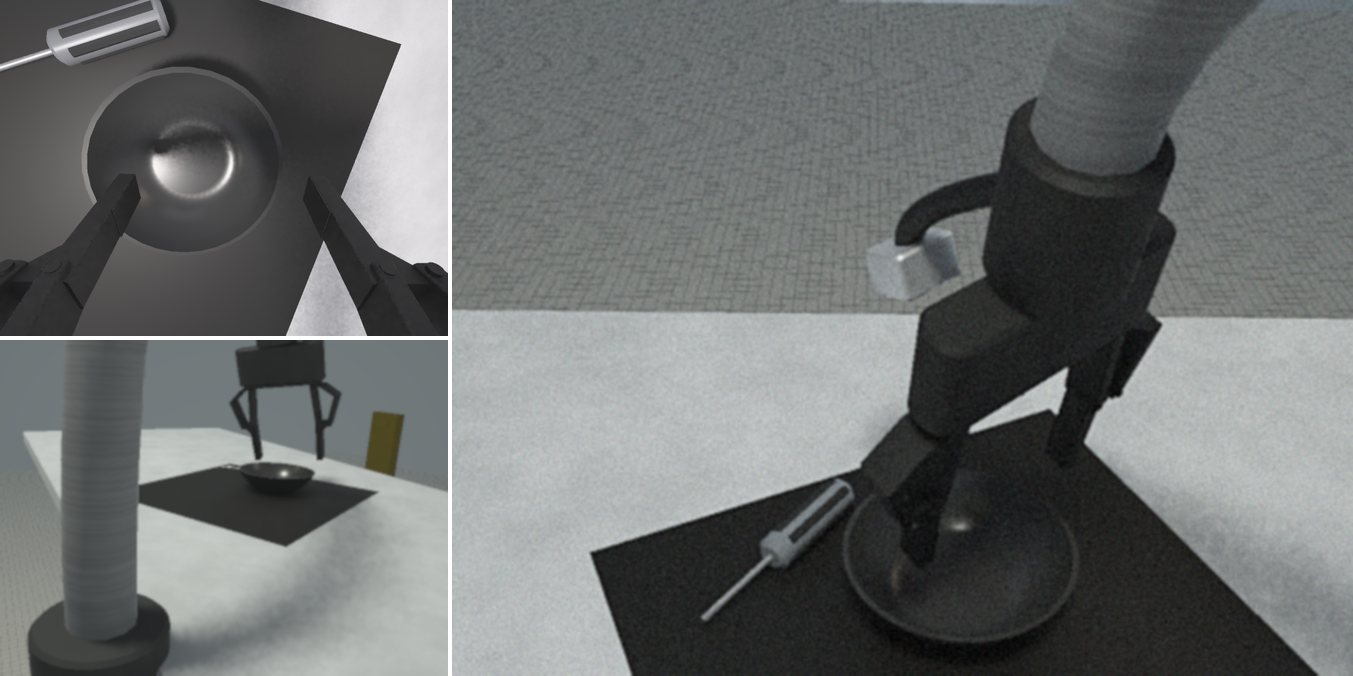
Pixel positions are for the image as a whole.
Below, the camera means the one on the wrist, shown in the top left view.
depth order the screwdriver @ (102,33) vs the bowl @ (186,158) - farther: bowl
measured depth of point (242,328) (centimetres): 23.6
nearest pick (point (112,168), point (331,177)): point (112,168)
